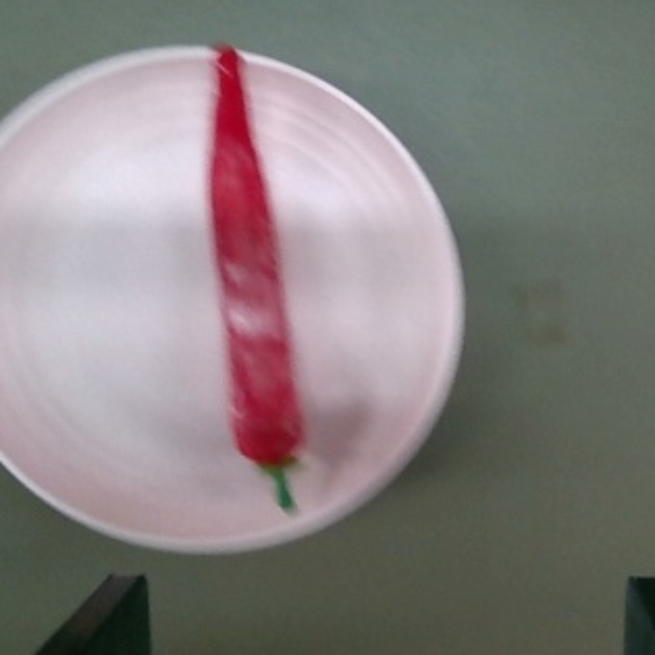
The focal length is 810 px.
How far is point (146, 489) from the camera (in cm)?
33.0
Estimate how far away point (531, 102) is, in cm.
34.2
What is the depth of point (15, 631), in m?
0.342
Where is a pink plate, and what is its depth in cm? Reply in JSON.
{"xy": [40, 304], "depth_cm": 31.7}
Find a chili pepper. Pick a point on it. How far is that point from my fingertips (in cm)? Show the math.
Where the fingertips would meet: at (390, 594), depth ≈ 16.4 cm
Chili pepper: at (248, 283), depth ≈ 32.5 cm
Forward = object depth - fingertip depth = 32.5 - 16.4 = 16.1 cm
Right of the fingertips ≈ -6.7 cm
Down from the fingertips ≈ -6.5 cm
Straight-line distance = √(forward² + right² + down²) = √(16.1² + (-6.7)² + (-6.5)²) = 18.6 cm
